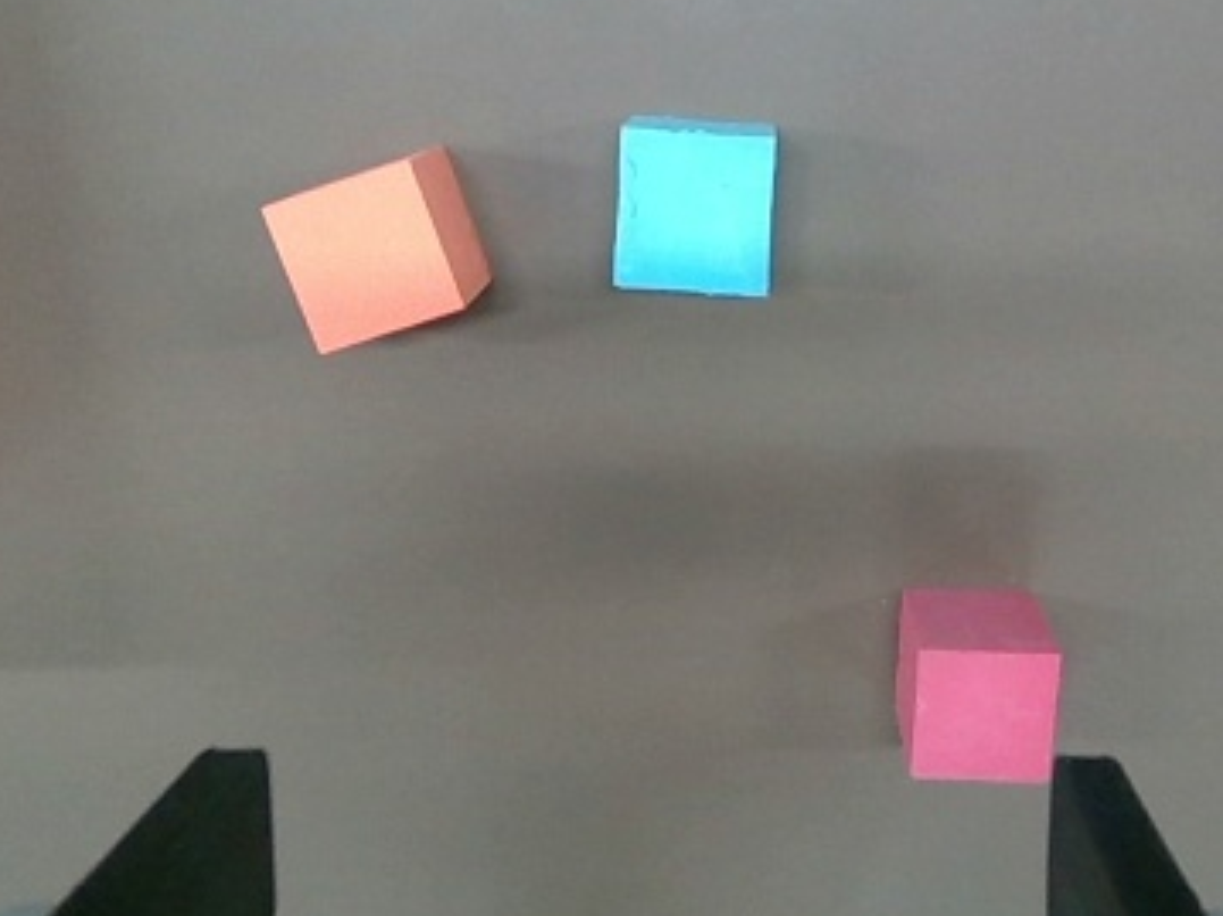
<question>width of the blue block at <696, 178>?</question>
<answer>Around 57 millimetres, I'd say.</answer>
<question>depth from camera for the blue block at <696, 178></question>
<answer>I'd estimate 490 millimetres.</answer>
